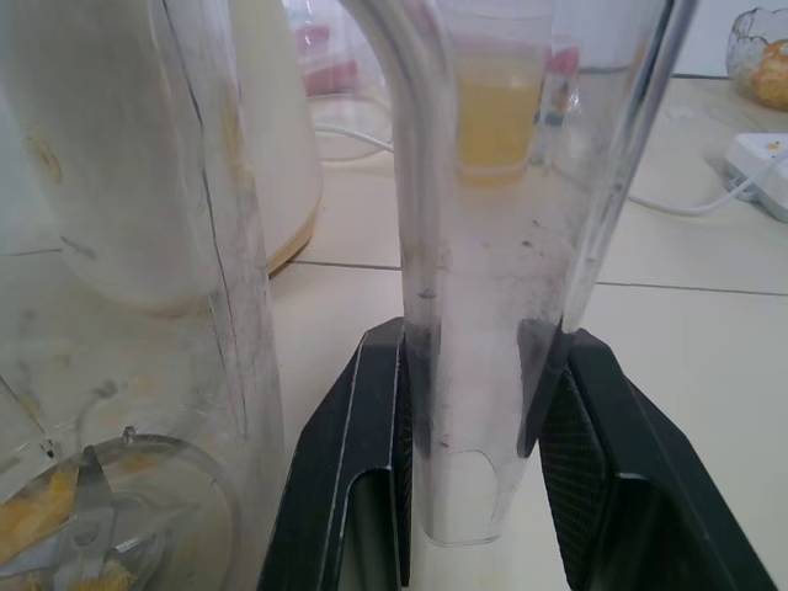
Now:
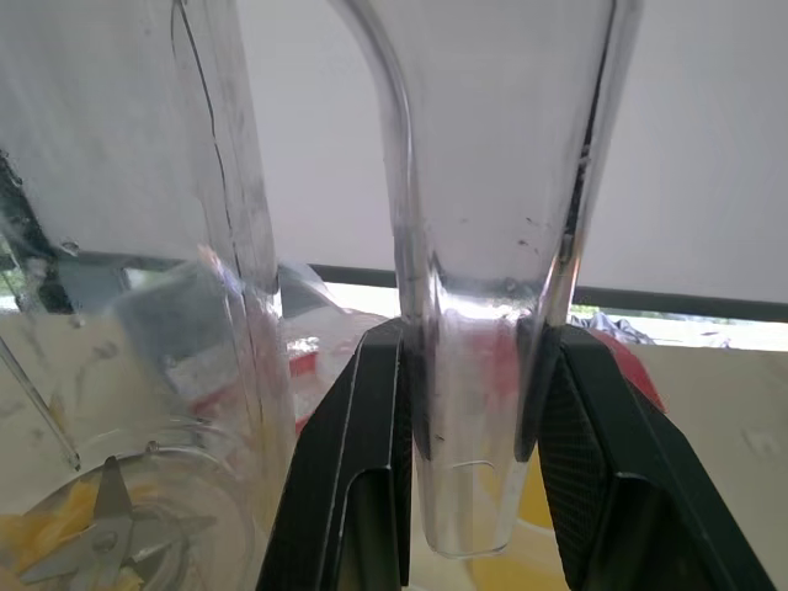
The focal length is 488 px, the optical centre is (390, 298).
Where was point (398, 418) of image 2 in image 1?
on the gripper
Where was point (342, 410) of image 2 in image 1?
on the gripper
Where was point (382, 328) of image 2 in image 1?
on the gripper
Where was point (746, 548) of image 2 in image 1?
on the gripper
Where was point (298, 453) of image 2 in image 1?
on the gripper
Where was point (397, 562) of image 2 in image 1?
on the gripper
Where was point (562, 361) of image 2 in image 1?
on the gripper
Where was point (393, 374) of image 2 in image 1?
on the gripper
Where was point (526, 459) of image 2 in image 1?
on the gripper
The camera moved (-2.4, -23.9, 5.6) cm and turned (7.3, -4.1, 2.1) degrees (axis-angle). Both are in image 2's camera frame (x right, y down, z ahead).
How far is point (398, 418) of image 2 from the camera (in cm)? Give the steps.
In image 1: it moves with the camera, so can't triangulate
Depth by eye ≈ 6.8 cm
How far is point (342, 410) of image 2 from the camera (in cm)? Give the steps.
In image 1: it moves with the camera, so can't triangulate
Depth by eye ≈ 6.6 cm
